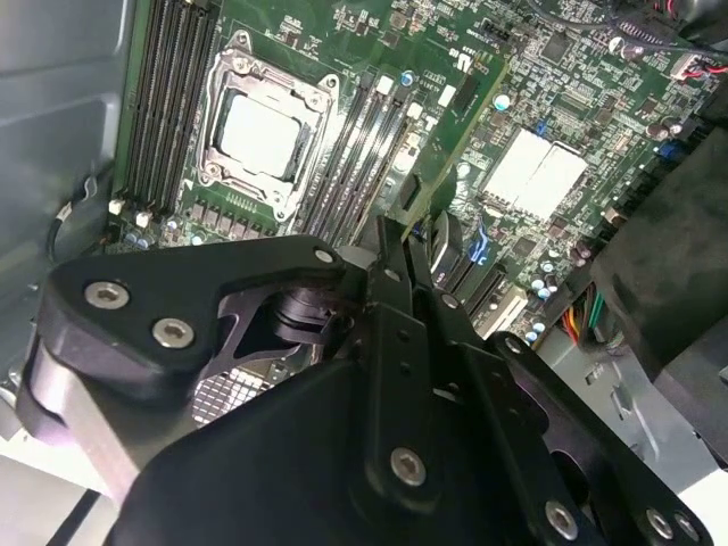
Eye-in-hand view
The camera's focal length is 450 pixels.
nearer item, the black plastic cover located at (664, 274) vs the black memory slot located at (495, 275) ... the black plastic cover
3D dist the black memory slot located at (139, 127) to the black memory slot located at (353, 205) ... 14.5 cm
